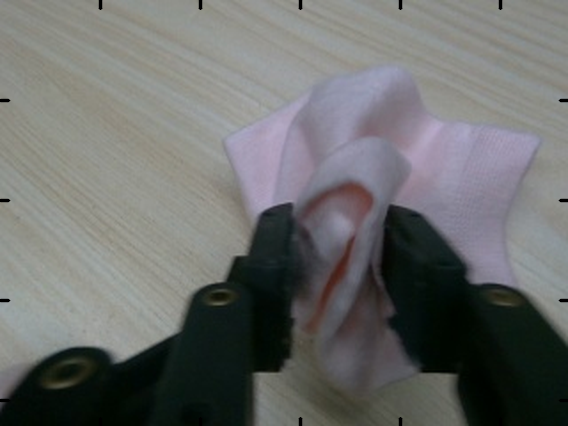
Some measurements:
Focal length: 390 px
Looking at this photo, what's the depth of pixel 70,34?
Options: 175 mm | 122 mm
175 mm
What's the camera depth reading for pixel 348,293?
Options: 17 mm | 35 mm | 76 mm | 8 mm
76 mm
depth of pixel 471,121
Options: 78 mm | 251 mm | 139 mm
139 mm
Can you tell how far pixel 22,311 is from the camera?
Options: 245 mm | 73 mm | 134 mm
134 mm
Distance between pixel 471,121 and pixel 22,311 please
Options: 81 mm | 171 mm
171 mm
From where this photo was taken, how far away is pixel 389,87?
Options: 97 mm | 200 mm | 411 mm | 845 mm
97 mm
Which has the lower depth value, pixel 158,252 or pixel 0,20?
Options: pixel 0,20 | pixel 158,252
pixel 158,252
